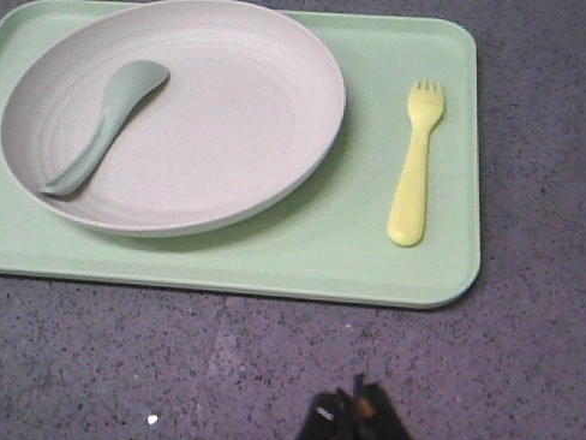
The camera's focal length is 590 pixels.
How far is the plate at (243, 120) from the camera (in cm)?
38.2
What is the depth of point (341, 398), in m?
0.107
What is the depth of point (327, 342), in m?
0.325
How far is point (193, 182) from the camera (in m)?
0.390
